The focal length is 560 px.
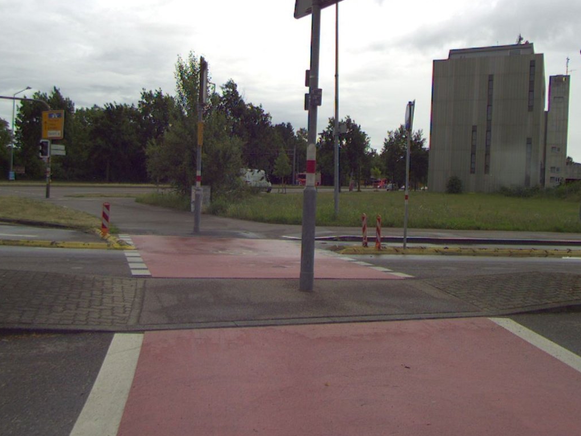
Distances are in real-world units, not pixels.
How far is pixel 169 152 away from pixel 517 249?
1666 cm

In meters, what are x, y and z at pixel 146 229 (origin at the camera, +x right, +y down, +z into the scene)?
(-3.41, 0.26, 13.04)

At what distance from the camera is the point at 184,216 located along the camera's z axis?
17.4m

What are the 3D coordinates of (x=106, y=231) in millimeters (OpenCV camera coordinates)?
(-3975, 284, 11821)

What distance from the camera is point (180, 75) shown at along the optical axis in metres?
22.5

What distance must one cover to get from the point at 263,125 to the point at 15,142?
1205 inches

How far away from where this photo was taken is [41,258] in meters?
7.85

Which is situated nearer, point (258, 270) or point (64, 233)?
point (258, 270)

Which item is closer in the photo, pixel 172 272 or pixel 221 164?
pixel 172 272

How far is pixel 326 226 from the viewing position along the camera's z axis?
16128mm

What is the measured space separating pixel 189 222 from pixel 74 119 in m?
58.7

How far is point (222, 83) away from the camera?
5275 cm

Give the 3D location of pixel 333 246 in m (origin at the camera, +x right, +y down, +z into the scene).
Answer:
(0.86, 0.55, 11.74)

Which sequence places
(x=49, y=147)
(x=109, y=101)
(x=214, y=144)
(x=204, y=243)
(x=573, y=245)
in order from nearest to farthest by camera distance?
(x=204, y=243)
(x=573, y=245)
(x=214, y=144)
(x=49, y=147)
(x=109, y=101)

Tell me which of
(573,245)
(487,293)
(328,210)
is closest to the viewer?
(487,293)

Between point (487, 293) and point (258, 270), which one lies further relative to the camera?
point (258, 270)

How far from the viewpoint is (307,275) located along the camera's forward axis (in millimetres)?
6912

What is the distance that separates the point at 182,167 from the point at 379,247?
14141 mm

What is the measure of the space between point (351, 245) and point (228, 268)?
14.5 feet

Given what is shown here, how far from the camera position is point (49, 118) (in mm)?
29714

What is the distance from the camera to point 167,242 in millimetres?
10674

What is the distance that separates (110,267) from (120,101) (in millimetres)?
70362

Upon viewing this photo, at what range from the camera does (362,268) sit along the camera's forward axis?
27.8ft
